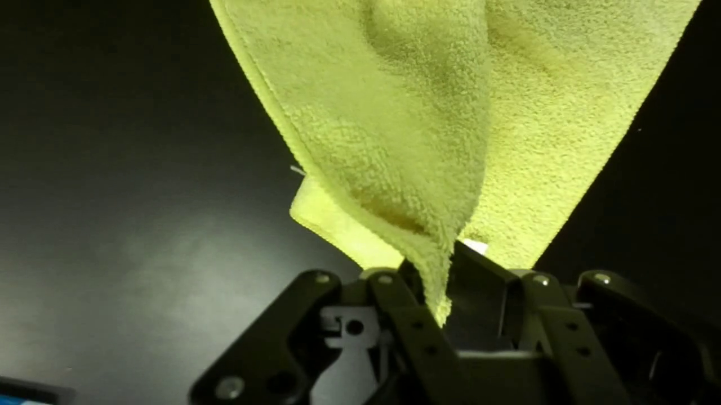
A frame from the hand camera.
[INFO] the point at <124, 357> distance from viewpoint: 306 mm
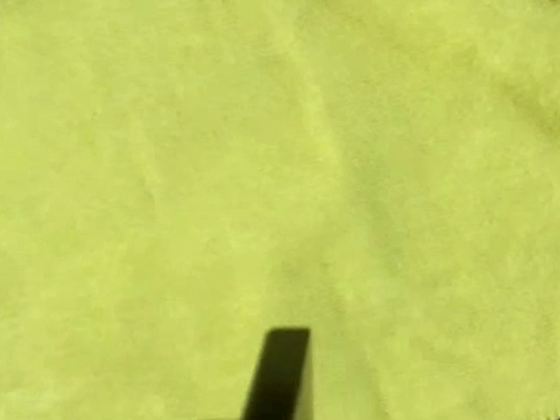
[INFO] the point at <70, 35> distance from viewpoint: 291 mm
